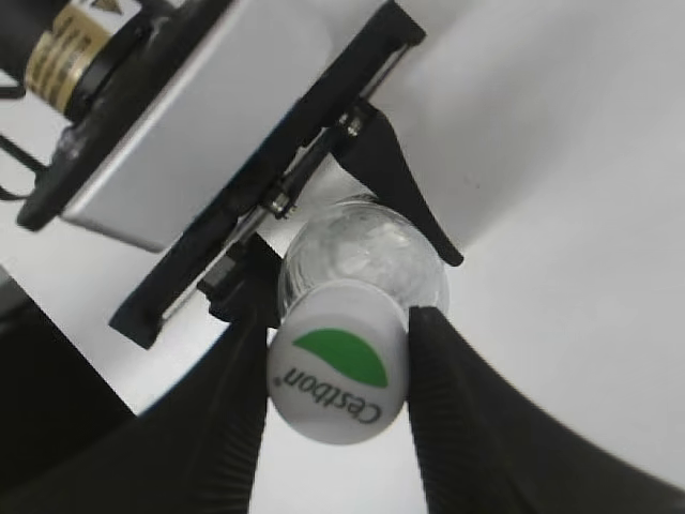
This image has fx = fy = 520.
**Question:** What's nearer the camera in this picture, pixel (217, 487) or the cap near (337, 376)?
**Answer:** Pixel (217, 487).

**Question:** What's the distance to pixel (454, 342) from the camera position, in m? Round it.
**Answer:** 0.10 m.

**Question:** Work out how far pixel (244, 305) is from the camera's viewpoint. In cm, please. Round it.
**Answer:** 20 cm.

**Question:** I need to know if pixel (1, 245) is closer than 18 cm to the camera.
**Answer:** No.

